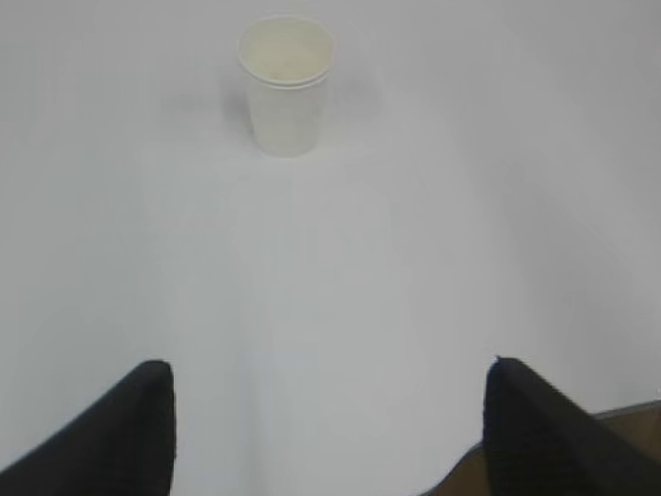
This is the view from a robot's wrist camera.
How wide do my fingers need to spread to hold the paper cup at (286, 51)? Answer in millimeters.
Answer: 57
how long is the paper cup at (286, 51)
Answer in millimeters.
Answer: 104
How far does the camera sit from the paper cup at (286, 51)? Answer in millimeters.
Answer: 482
